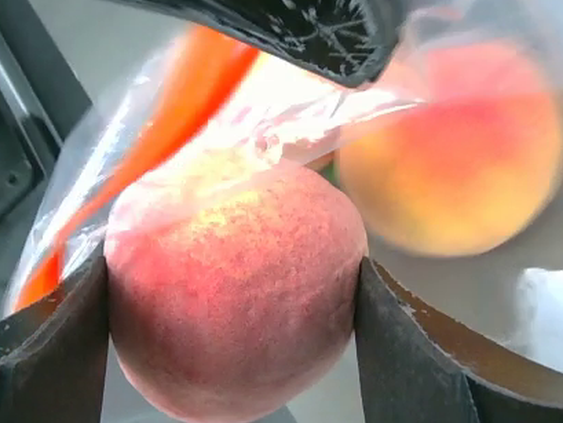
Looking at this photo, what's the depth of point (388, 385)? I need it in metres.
Roughly 0.111 metres.
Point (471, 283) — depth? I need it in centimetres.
Roughly 22.8 centimetres.
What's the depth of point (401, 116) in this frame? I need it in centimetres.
Roughly 22.3 centimetres.
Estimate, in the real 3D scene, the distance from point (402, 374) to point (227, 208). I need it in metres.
Roughly 0.053 metres.
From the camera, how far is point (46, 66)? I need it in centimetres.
Roughly 33.5 centimetres.
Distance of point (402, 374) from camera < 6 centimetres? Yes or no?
No.
